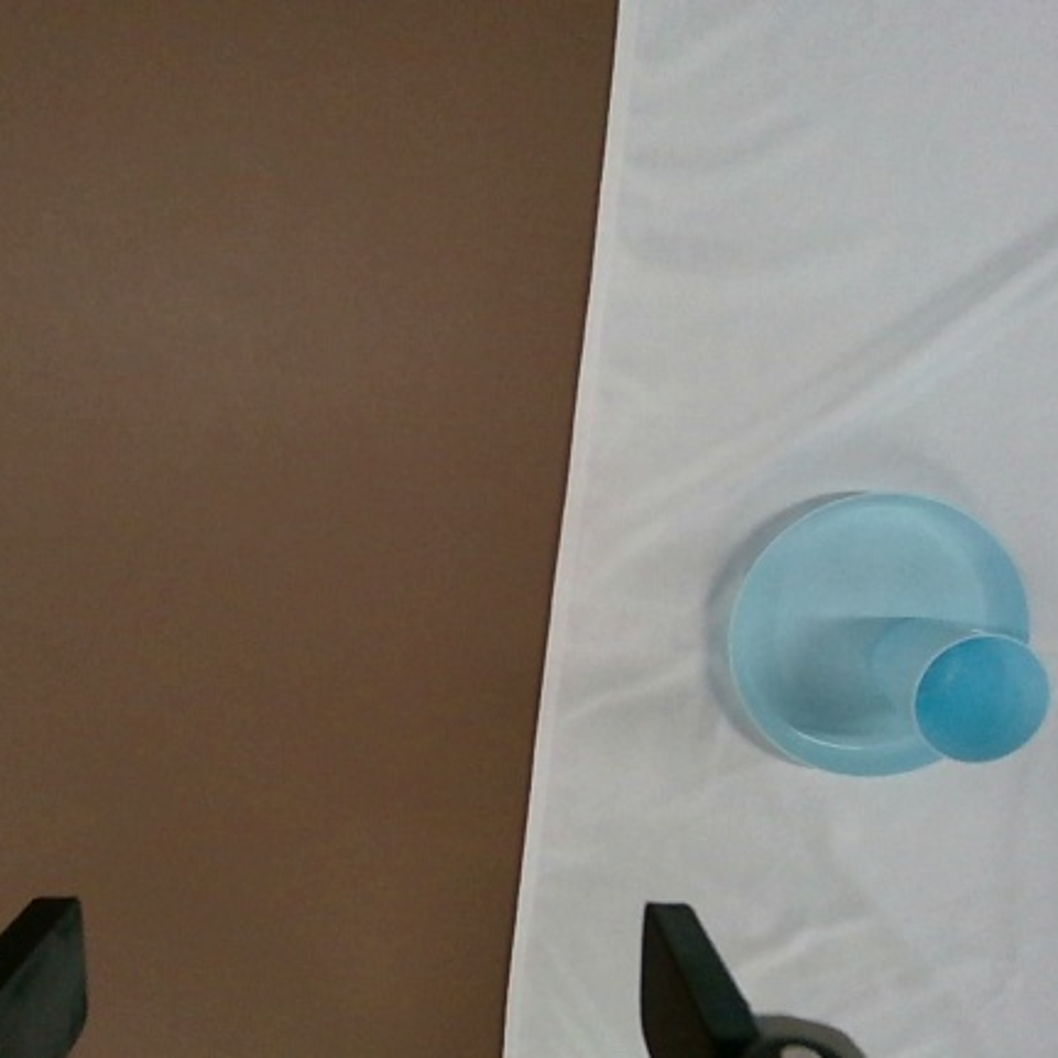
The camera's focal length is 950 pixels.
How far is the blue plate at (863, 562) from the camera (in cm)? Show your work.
True size ≈ 18.7 cm
Edges: (778, 751), (955, 510)
Apparent size = √((955 - 778)² + (751 - 510)²) = 299 px
Distance from the camera = focal length · true size / apparent size = 950 · 18.7 / 299 = 59.4 cm
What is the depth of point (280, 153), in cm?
58.4
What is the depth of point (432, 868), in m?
0.665
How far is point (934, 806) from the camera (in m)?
0.628
